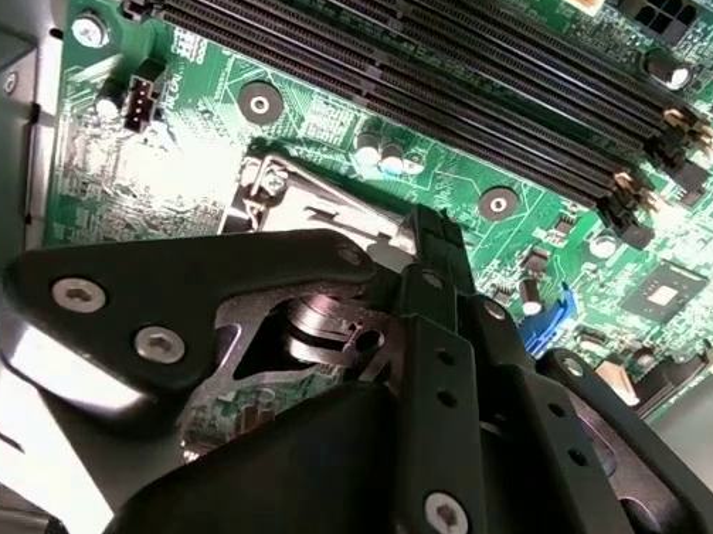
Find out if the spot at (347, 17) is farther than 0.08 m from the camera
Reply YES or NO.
YES
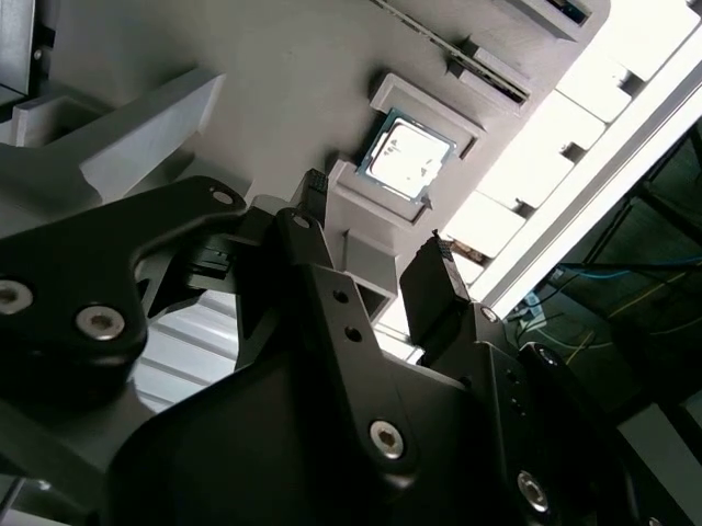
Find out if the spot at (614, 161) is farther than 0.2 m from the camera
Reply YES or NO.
YES
